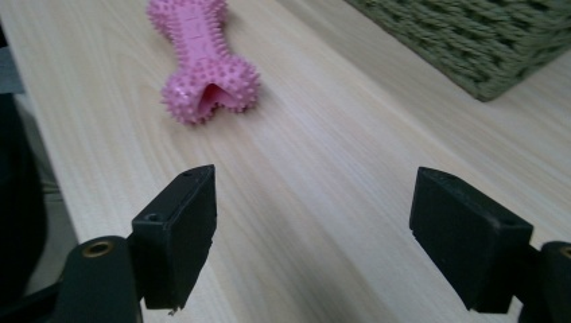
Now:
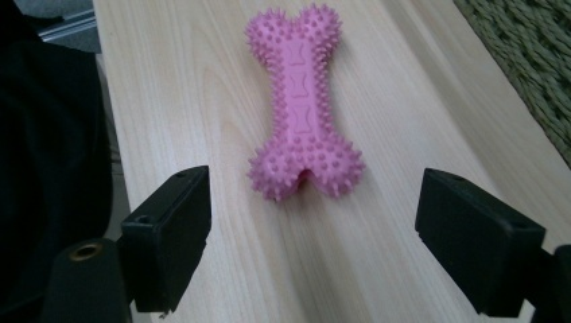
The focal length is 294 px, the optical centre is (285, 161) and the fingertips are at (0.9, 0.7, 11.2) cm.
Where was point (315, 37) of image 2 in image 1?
[204, 2]
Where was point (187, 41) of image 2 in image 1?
[99, 38]
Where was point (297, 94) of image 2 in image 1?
[193, 36]
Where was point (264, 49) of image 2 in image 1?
[164, 18]
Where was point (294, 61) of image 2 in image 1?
[188, 17]
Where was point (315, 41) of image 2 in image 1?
[204, 4]
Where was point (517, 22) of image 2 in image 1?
out of view
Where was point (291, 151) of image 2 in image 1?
[194, 72]
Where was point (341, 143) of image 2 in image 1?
[234, 58]
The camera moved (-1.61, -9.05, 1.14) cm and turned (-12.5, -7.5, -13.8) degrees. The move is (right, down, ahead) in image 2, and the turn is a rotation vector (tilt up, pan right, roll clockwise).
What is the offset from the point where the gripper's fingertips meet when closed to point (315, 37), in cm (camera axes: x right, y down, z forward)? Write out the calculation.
In image 1: (204, 2)
Lens distortion: small
Without the rotation = (204, 2) rotated by (12.5, 7.5, 13.8) degrees = (288, -102)
Shift in y = -102 - 37 = -139 px
Pixels from centre = -102 - 161 = -263 px
Depth = (focal length × move down - pixels from centre × move ahead) / shift = (294 × (-9.05) - (-263) × 1.14) / (-139) = (-2660.7 - (-299.82)) / (-139) = -2360.88 / (-139) = 17.0 cm
Right of the camera = (x - centre x) × depth / focal length = (315 - 285) × 17.0 / 294 = 1.7 cm
Down from the camera = (y - centre y) × depth / focal length = (37 - 161) × 17.0 / 294 = -7.2 cm
From the fingertips = (right, down, depth) - fingertips = (1.7, -7.2, 17.0) - (0.9, 0.7, 11.2) = (0.8, -7.9, 5.8) cm
Is that point where the fingertips would close? no
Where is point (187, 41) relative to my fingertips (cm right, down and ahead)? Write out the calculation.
In image 1: (99, 38)
Lens distortion: small
Without the rotation = (99, 38) rotated by (12.5, 7.5, 13.8) degrees = (171, -75)
Shift in y = -75 - 41 = -116 px
Pixels from centre = -75 - 161 = -236 px
Depth = (focal length × move down - pixels from centre × move ahead) / shift = (294 × (-9.05) - (-236) × 1.14) / (-116) = (-2660.7 - (-269.04)) / (-116) = -2391.66 / (-116) = 20.6 cm
Right of the camera = (x - centre x) × depth / focal length = (187 - 285) × 20.6 / 294 = -6.9 cm
Down from the camera = (y - centre y) × depth / focal length = (41 - 161) × 20.6 / 294 = -8.4 cm
From the fingertips = (right, down, depth) - fingertips = (-6.9, -8.4, 20.6) - (0.9, 0.7, 11.2) = (-7.8, -9.1, 9.4) cm
Is that point where the fingertips would close? no
